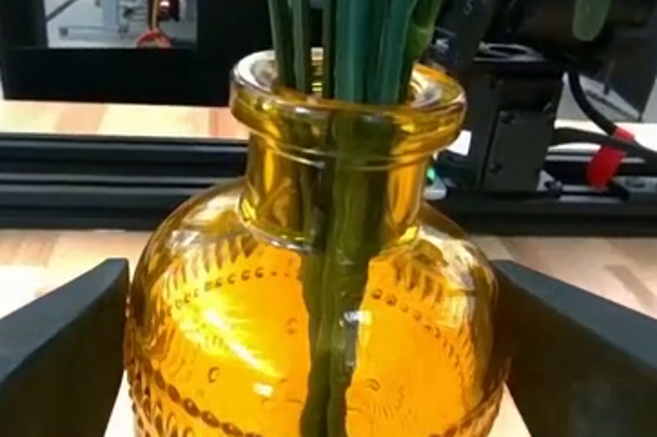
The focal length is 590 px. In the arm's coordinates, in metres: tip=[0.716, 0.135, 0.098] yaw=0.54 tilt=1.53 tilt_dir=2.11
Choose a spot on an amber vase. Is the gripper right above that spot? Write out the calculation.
Amber vase: at (311, 325)
Going straight down, the gripper lands: below the picture
Offset right in the picture ~ -0.004 m
Offset up in the picture ~ -0.028 m, ignoring height (the point only appears above the landing spot because of the viewpoint)
Picture right, in the arm's axes = (cos(yaw), sin(yaw)) = (cos(0.54), sin(0.54)) = (0.858, 0.514)
Picture up, in the arm's axes = (-sin(yaw), cos(yaw)) = (-0.514, 0.858)
Move = offset right * picture right + offset up * picture up = -0.004 * (0.858, 0.514) + (-0.028) * (-0.514, 0.858) = (0.011, -0.026) m
Target = tip + move = (0.716, 0.135) + (0.011, -0.026) = (0.727, 0.109) m
Length of the move = sqrt(0.011**2 + (-0.026)**2) = 0.028 m
Lined up (within 0.02 m)? 0.028 >= 0.02, so no
